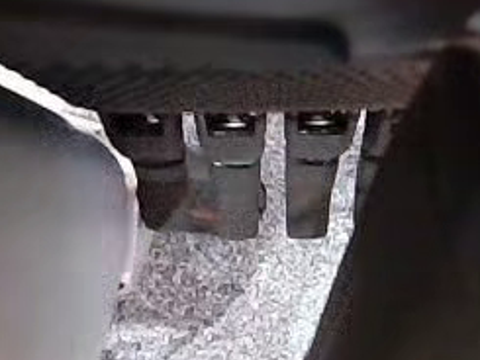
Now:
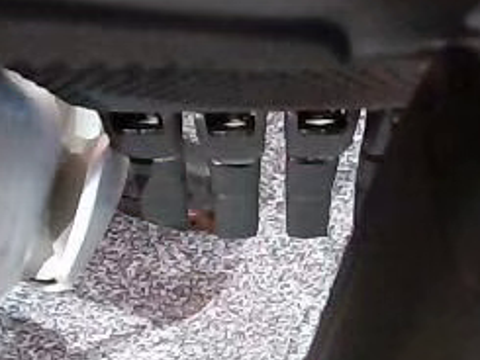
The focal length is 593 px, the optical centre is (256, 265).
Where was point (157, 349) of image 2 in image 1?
[212, 345]
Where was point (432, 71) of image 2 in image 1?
on the gripper
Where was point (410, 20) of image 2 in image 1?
on the gripper
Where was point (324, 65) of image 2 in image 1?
on the gripper
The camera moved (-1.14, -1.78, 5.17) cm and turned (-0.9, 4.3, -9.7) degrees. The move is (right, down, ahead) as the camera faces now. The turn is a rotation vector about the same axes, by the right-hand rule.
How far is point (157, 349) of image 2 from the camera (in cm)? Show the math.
In image 1: (212, 345)
Lens distortion: small
Corrected for the turn = (212, 345) rotated by (0.9, -4.3, 9.7) degrees = (155, 324)
Parallax in y = 324 − 349 = -25 px
Pixels from centre = 324 − 265 = 59 px
Depth = (focal length × move down − pixels from centre × move ahead) / parallax = (593 × (-1.78) − 59 × 5.17) / (-25) = (-1055.54 − 305.03) / (-25) = -1360.57 / (-25) = 54.4 cm
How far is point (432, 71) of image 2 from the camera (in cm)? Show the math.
In image 1: it moves with the camera, so can't triangulate
Depth ≈ 5.9 cm
